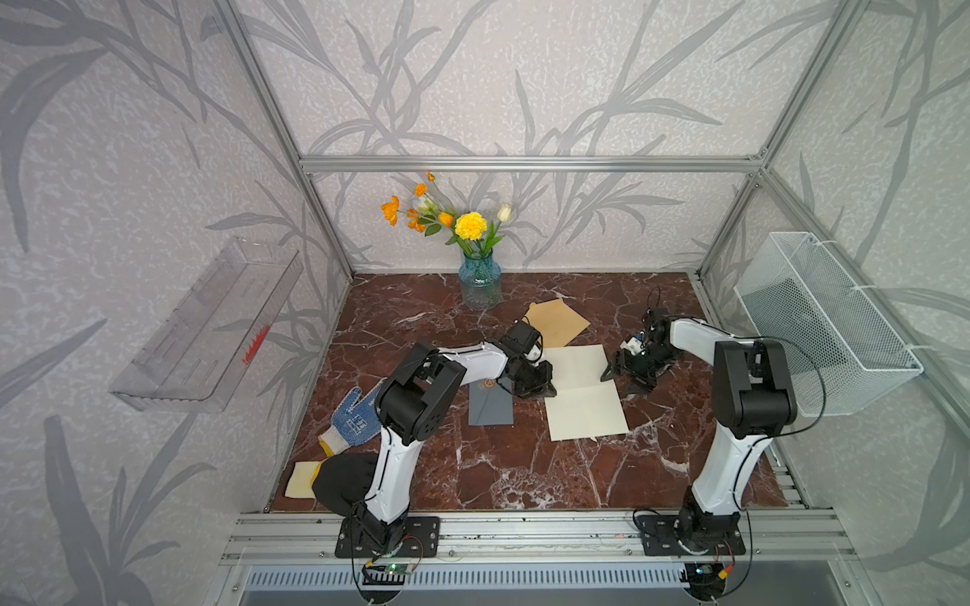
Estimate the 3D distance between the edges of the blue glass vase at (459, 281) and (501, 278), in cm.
12.0
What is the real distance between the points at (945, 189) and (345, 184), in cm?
123.1
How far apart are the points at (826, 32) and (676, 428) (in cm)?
90.0
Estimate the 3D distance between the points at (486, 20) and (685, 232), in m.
0.802
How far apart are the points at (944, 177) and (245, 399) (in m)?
1.343
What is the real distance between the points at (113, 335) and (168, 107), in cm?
38.5
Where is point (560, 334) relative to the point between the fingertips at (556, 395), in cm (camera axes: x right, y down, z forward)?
2.6, -14.6, 12.9
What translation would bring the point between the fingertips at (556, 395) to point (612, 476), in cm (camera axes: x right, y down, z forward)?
10.9, 15.2, -11.6
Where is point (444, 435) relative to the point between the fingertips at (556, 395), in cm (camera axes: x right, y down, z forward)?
-27.5, 8.2, -5.5
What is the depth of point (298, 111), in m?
0.875
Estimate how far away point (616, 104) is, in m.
0.875
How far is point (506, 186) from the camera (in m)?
1.043
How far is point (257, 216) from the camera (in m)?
0.842
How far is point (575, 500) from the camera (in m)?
0.799
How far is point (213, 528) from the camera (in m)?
0.719
